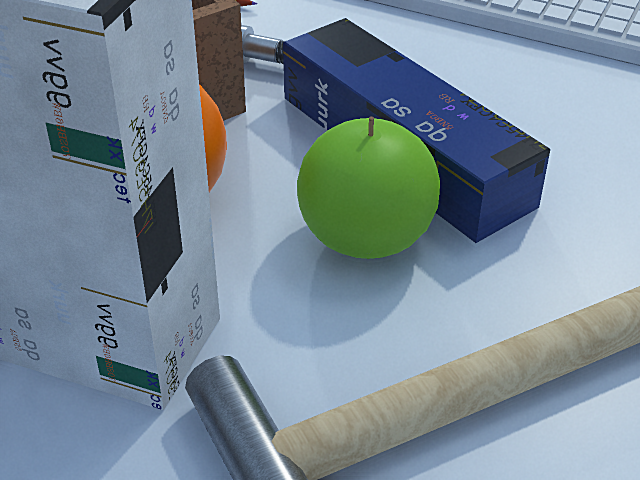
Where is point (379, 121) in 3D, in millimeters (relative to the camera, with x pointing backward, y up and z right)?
(-511, 60, 30)

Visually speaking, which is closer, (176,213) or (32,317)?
(176,213)

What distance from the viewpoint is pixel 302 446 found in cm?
41.2

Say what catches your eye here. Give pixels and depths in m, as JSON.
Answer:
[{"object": "box", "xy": [445, 119], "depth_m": 0.554}]

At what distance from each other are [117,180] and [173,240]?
57mm

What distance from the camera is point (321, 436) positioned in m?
0.415

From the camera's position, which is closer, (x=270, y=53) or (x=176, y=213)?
(x=176, y=213)

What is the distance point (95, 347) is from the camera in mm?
442

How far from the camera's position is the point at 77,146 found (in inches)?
14.36

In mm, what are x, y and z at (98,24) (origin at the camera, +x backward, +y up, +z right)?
(-325, 69, -71)

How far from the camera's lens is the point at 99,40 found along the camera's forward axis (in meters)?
0.329

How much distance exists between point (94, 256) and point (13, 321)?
2.98 inches

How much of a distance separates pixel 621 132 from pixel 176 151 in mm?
326

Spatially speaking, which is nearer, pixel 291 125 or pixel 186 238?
pixel 186 238

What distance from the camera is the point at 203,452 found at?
17.28 inches

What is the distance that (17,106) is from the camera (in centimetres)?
36.3

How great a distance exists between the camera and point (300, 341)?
48.8 cm

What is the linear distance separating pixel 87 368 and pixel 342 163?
15.4 centimetres
